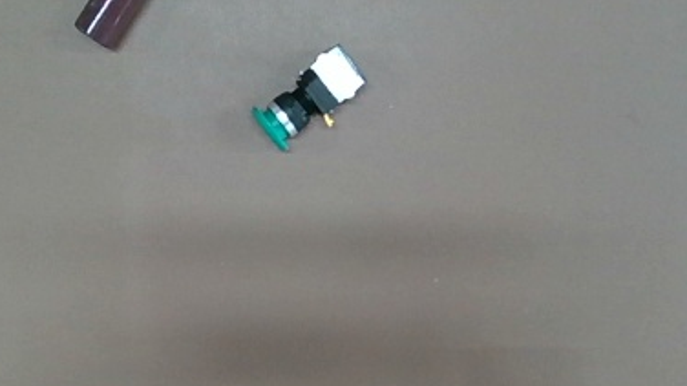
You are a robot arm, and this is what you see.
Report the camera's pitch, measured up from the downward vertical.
8°.
